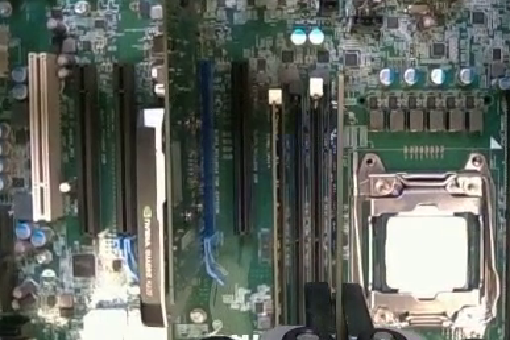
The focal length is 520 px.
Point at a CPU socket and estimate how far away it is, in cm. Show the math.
Location: (422, 256)
Endpoints: (425, 173), (425, 326)
Size in the image = 326 - 173 = 153 px
Real size ≈ 8.1 cm
Distance from the camera = focal length * real size / size in the image = 520 * 8.1 / 153 = 27.5 cm
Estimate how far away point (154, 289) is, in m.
0.208
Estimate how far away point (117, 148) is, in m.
0.267
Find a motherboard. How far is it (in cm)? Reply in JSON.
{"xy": [208, 148], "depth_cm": 27.3}
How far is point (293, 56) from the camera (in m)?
0.273
